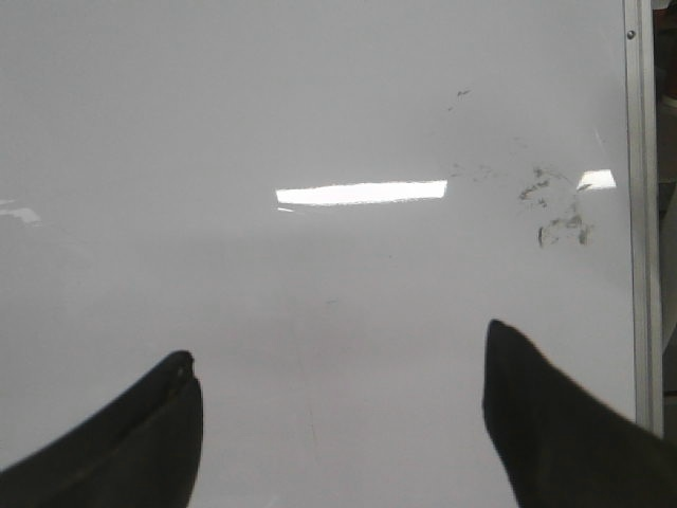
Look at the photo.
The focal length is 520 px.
Point (243, 485) is how far from the camera?
=> Approx. 40 cm.
Work out how far point (642, 451) is from the camera's viewpoint.
=> Approx. 7 cm.
How much more distant than point (603, 483) is point (240, 301)?
=> Approx. 32 cm.
